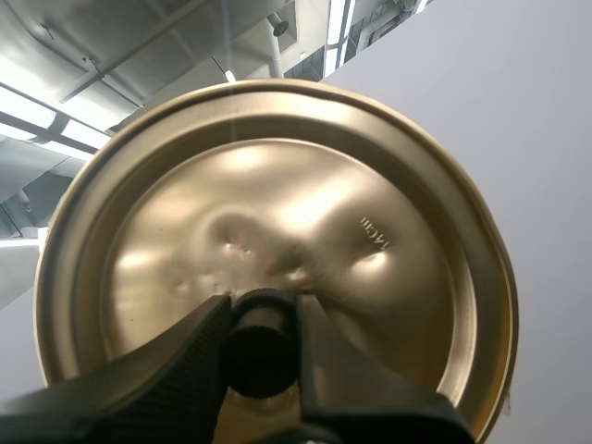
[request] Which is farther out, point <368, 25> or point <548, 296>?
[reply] point <368, 25>
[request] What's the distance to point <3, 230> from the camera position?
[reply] 1.94 metres
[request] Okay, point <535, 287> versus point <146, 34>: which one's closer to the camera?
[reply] point <535, 287>
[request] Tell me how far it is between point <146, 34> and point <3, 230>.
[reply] 1.35 metres
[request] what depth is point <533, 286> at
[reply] 0.35 metres
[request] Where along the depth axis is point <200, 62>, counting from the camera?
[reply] 1.79 metres
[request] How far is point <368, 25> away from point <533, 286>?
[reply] 2.44 metres
